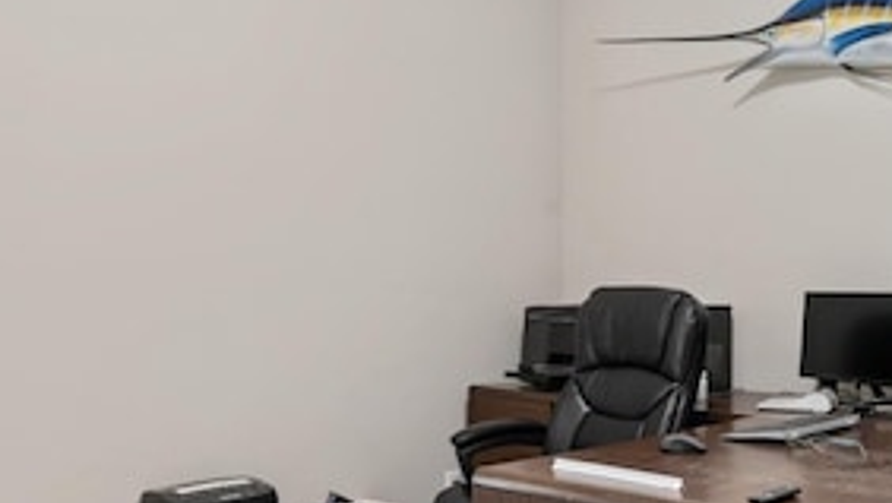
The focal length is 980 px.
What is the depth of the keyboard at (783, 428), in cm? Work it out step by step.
Edge pixels: (722, 435), (860, 422)
True size ≈ 34.6 cm
Size in the image = √((860 − 722)² + (435 − 422)²) = 139 px
Distance = focal length × true size ÷ size in the image = 980 × 34.6 ÷ 139 = 243.9 cm
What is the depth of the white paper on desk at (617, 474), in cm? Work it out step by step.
Edge pixels: (551, 466), (683, 489)
True size ≈ 25.7 cm
Size in the image = √((683 − 551)² + (489 − 466)²) = 134 px
Distance = focal length × true size ÷ size in the image = 980 × 25.7 ÷ 134 = 188.0 cm
